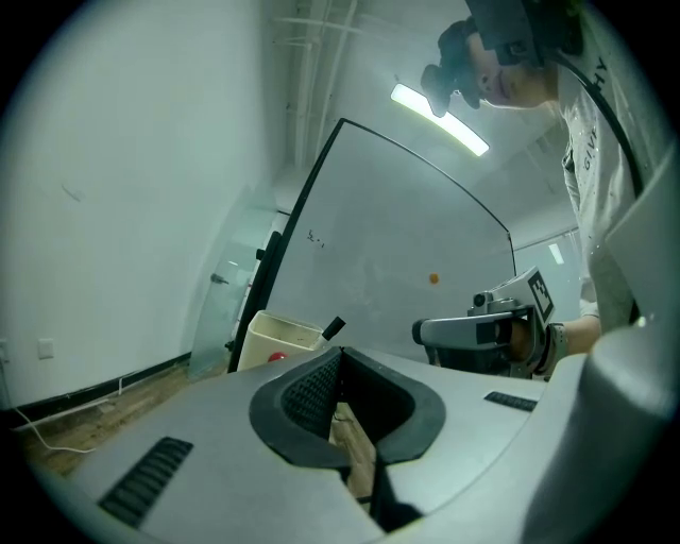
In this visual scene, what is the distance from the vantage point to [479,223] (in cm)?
67.0

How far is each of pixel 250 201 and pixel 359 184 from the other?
2211mm

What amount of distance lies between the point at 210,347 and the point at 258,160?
8.808 feet

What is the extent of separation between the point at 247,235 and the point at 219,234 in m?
0.573

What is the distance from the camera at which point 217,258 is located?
65.09 inches

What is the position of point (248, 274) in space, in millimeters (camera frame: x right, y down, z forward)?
(-1510, 70, 2408)

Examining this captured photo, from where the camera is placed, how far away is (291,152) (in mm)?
2639

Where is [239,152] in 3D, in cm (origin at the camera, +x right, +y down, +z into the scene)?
(-120.4, -140.9, 146.9)

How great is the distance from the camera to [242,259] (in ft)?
7.168

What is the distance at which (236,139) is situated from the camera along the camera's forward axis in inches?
52.12

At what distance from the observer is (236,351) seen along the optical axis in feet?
0.903

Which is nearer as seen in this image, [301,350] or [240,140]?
[301,350]

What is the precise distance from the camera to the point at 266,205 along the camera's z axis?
8.191 feet

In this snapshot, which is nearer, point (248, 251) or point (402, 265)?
point (402, 265)

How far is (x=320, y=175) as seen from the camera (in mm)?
437

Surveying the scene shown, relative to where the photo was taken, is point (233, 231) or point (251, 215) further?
point (251, 215)

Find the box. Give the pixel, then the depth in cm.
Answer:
(275,333), 27.1 cm

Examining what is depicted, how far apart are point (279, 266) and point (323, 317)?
152 millimetres
